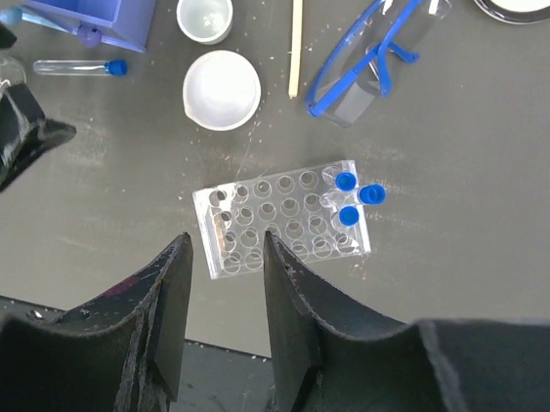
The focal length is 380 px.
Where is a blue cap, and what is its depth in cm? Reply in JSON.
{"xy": [372, 193], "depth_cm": 24.9}
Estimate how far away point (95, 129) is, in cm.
35.9
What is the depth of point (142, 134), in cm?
35.3
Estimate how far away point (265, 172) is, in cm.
34.3
